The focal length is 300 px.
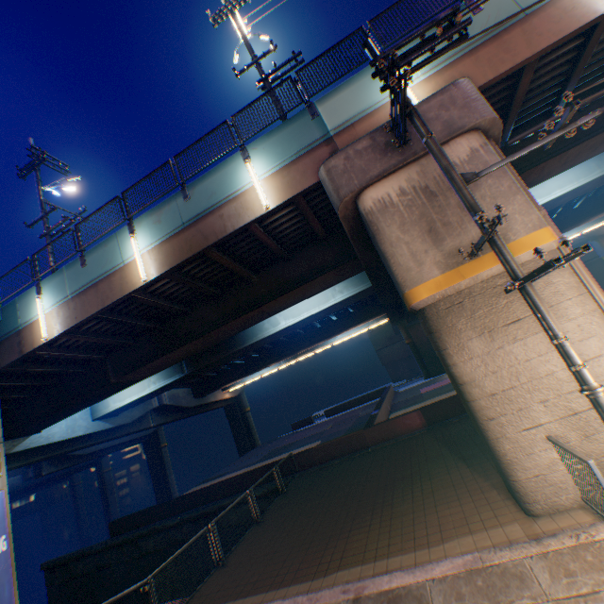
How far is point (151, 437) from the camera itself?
147 feet

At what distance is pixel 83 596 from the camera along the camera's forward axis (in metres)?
19.1

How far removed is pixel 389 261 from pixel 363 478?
8644mm

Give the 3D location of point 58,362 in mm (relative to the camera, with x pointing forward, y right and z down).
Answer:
(14547, -11706, 2932)

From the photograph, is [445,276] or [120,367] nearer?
[445,276]

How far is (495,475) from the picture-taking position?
777cm

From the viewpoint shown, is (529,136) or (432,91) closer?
(432,91)

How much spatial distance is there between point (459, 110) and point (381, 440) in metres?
14.0

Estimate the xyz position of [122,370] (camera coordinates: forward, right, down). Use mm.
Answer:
(14680, -8739, 3326)

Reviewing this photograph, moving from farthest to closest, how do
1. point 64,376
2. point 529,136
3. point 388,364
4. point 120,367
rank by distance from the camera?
point 388,364 > point 64,376 > point 120,367 > point 529,136

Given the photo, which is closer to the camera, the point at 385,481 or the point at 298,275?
the point at 385,481

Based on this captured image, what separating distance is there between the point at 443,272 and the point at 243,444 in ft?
131

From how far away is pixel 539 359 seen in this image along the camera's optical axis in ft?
19.8

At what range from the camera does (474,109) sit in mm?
7082

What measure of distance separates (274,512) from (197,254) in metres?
10.2

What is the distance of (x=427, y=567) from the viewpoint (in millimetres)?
5453

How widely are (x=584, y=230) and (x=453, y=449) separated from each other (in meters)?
30.6

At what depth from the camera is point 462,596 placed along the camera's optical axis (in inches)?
185

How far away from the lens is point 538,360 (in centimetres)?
604

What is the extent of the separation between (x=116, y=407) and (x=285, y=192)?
66.9ft

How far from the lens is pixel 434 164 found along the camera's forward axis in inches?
285

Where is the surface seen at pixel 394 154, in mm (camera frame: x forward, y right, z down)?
(7523, 2292, -3679)

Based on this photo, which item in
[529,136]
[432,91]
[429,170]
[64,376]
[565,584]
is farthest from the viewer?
[64,376]
